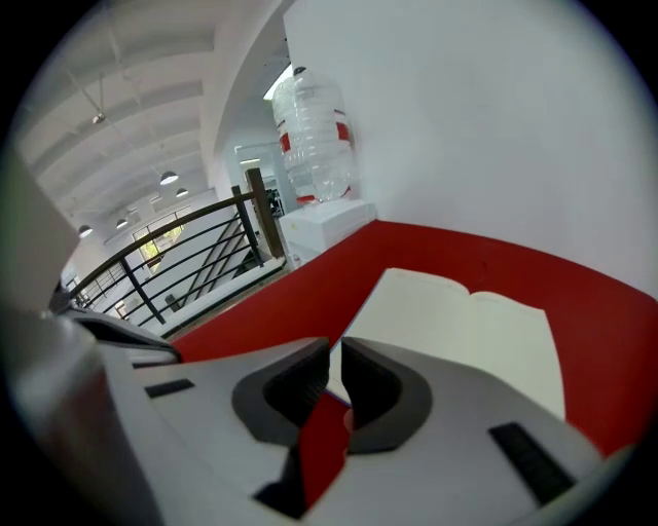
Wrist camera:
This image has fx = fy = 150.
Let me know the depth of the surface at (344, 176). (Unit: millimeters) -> Roughly 525 mm
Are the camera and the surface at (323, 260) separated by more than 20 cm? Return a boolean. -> True
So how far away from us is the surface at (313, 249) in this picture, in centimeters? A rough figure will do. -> Roughly 51 cm
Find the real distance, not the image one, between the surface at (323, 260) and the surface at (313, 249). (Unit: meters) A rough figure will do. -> Roughly 0.12 m
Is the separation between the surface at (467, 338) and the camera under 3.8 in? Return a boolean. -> False
